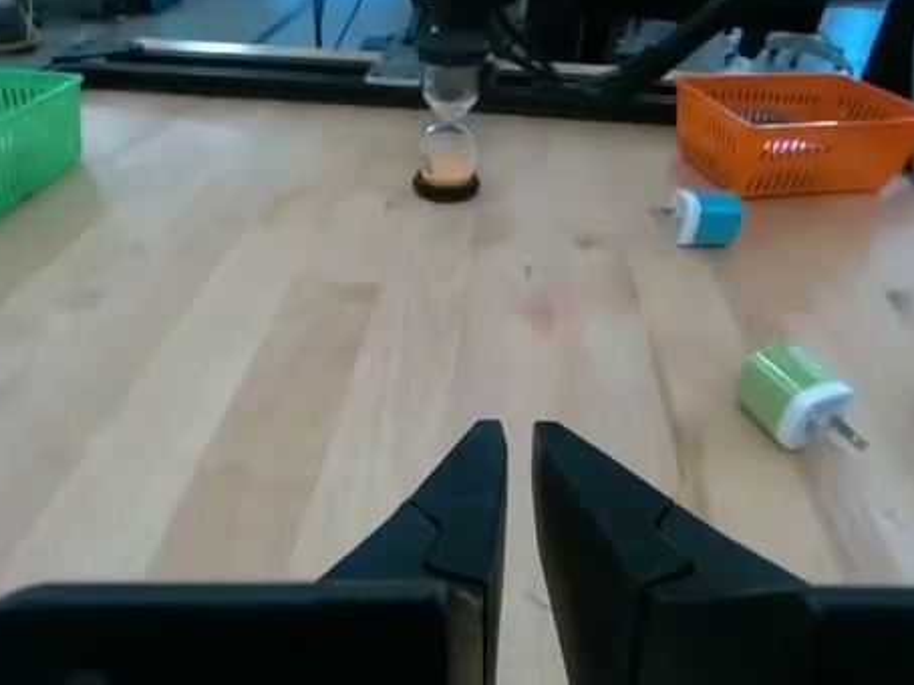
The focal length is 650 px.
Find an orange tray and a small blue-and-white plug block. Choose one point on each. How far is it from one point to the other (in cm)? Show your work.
Orange tray: at (784, 131), depth ≈ 41.5 cm
Small blue-and-white plug block: at (707, 210), depth ≈ 38.0 cm
Offset in the image plane ≈ 8.5 cm
Depth offset = 41.5 - 38.0 = 3.5 cm
Straight-line distance = sqrt(offset in the image plane^2 + depth offset^2) = sqrt(8.5^2 + 3.5^2) = 9.2 cm
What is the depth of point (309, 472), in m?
0.250
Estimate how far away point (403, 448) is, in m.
0.262
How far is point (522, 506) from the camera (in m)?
0.241
